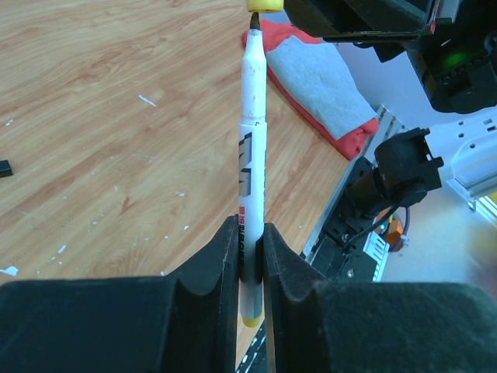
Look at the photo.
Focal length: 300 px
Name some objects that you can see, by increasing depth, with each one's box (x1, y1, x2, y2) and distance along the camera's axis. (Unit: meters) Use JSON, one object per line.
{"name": "black plastic part", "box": [0, 160, 13, 178], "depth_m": 0.289}
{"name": "red and gray cloth", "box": [261, 20, 379, 160], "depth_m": 0.543}

